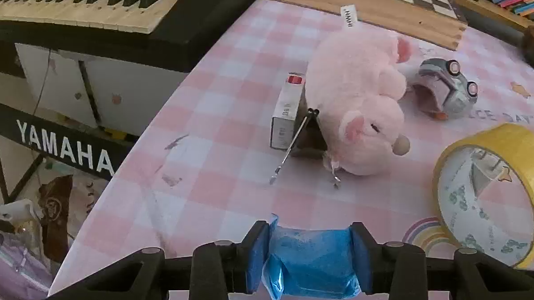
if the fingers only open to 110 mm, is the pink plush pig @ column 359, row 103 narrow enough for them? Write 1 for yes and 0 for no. 1
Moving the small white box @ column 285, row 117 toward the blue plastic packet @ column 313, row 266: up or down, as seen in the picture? down
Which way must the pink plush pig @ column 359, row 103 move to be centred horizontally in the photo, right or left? left
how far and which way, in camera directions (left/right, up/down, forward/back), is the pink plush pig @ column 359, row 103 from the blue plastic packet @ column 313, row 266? right 30 mm, up 71 mm, forward 91 mm
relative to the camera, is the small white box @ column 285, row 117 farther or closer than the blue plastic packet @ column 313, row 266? farther
